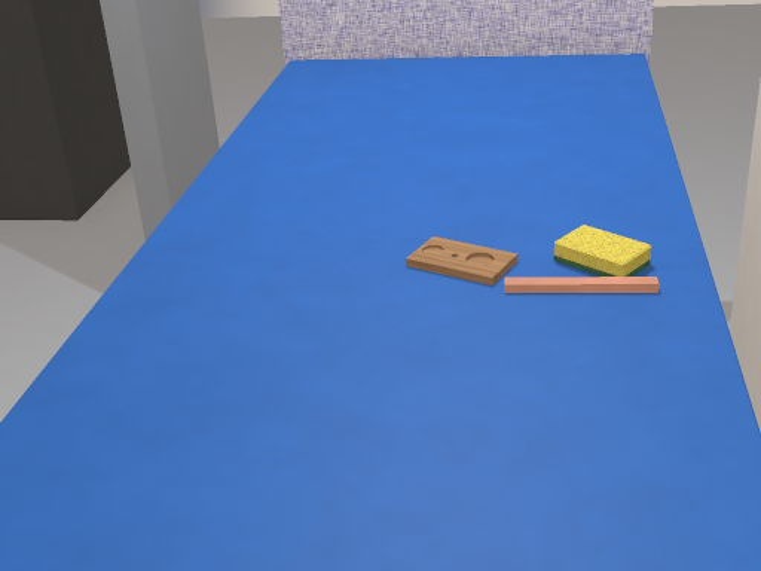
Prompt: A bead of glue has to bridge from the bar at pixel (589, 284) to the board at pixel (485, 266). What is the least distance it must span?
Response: 12mm.

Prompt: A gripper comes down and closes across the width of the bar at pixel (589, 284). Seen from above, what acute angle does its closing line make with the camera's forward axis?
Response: 6 deg.

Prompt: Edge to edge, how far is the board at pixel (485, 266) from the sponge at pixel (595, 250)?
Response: 42mm.

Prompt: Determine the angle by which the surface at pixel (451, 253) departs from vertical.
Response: 90 deg.

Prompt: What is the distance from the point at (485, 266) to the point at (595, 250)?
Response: 127mm.

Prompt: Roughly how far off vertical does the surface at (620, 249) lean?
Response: 90 deg.

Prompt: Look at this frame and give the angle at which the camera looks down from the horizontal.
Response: 28 deg.

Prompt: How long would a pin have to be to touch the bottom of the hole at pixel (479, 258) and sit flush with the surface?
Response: 5mm.

